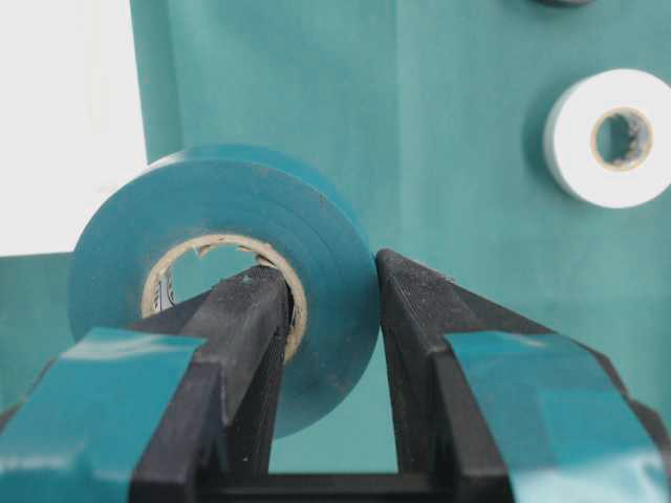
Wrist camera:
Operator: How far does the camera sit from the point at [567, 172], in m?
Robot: 0.379m
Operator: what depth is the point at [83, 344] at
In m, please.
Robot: 0.095m
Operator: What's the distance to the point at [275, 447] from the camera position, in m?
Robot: 0.412m
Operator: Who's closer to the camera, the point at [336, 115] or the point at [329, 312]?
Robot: the point at [329, 312]
